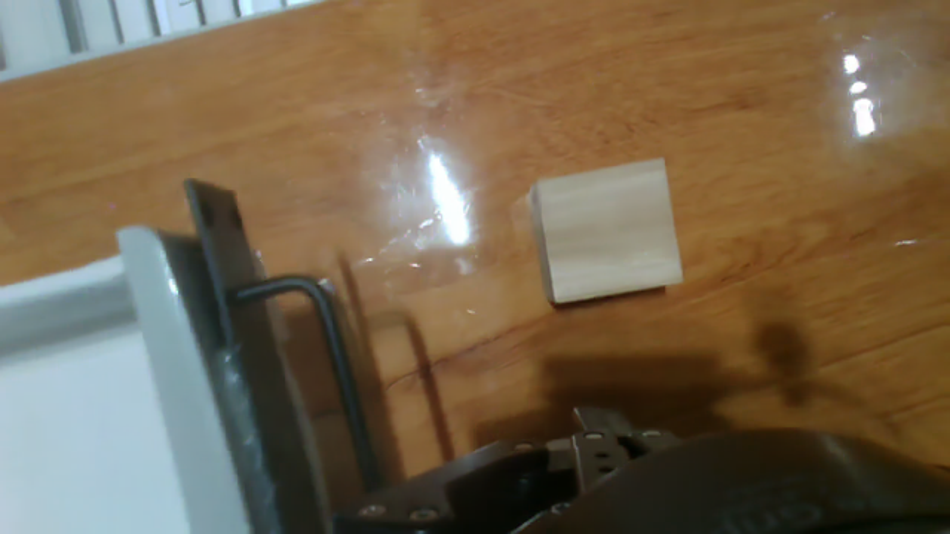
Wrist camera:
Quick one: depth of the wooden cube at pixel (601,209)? Approx. 31.1 cm
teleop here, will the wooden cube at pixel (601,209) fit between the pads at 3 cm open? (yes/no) No
